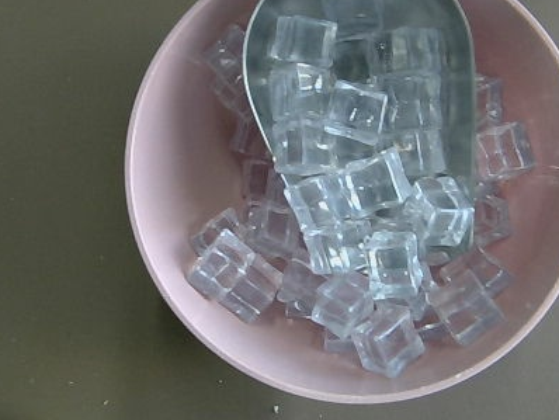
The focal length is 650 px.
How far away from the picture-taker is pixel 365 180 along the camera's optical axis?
280 mm

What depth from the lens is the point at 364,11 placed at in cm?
28.3

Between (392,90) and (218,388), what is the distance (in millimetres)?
197

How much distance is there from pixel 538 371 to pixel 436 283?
0.109 metres

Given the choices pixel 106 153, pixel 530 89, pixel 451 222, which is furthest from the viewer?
pixel 106 153

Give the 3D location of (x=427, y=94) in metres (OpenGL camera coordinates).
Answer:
(0.065, 0.051, -0.283)

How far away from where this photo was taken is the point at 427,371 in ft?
0.926

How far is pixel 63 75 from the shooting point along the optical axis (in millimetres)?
390

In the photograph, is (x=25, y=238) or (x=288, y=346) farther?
(x=25, y=238)

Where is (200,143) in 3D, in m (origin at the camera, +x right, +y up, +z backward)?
(-0.041, 0.034, -0.336)

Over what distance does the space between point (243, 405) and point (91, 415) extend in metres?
0.088

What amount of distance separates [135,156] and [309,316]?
0.378 ft

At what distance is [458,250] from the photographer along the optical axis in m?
0.286

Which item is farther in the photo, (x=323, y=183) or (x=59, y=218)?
(x=59, y=218)

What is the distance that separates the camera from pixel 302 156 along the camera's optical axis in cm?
28.6

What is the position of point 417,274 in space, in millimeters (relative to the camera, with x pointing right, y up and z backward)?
(60, -28, -284)

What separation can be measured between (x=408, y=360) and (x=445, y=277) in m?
0.042

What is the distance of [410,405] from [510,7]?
0.710 feet

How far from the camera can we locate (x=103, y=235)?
0.383 meters

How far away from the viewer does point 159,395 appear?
1.234 ft

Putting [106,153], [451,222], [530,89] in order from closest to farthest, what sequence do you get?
1. [451,222]
2. [530,89]
3. [106,153]

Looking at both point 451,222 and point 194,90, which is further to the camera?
point 194,90

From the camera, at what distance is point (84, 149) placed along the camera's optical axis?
38.7 cm
